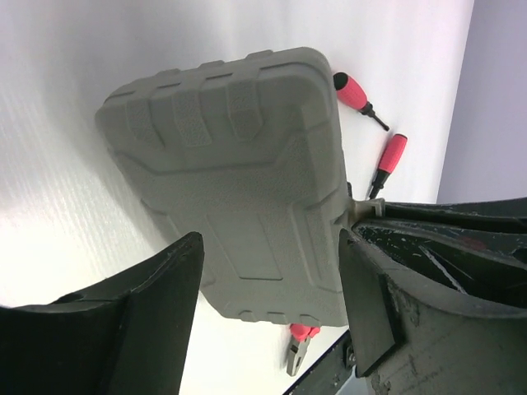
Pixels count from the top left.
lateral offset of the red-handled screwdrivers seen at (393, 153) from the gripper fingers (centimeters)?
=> right 17
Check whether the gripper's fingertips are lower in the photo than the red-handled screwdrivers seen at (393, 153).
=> yes
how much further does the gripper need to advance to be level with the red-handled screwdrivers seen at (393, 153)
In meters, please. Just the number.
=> 0.25
